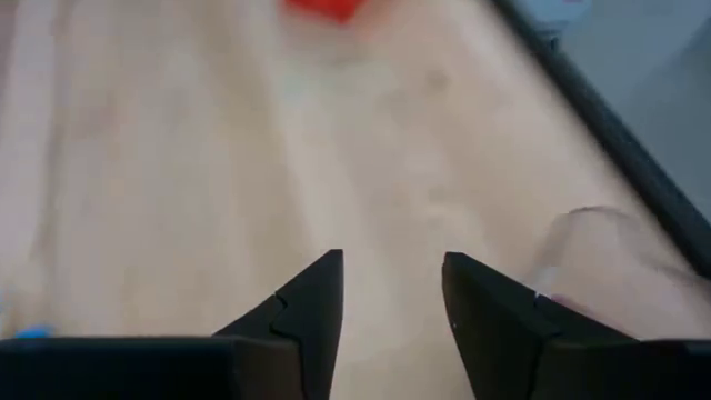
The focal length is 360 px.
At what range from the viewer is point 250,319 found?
0.064m

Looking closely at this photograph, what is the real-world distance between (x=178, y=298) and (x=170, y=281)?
0.015 metres

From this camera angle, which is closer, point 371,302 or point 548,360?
point 548,360

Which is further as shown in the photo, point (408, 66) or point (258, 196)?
point (408, 66)

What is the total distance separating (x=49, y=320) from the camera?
0.808 ft

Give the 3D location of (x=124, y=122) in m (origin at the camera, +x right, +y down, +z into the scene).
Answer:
(-0.218, -0.074, 0.333)

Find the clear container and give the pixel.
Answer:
(601, 267)

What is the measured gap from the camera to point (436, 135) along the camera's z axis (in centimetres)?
35.0

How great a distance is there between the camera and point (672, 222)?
309 mm

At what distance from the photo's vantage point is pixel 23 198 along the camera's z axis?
28.9 centimetres

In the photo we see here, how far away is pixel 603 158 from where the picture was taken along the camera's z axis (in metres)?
0.351

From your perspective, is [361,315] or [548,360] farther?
[361,315]

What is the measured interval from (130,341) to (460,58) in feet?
1.430

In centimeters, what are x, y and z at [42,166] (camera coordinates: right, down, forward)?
(-27.1, -3.0, 30.4)

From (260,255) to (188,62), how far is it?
235 mm

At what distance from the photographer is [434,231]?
30.0 cm

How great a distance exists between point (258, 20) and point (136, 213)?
263 mm

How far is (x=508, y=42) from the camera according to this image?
1.404 ft
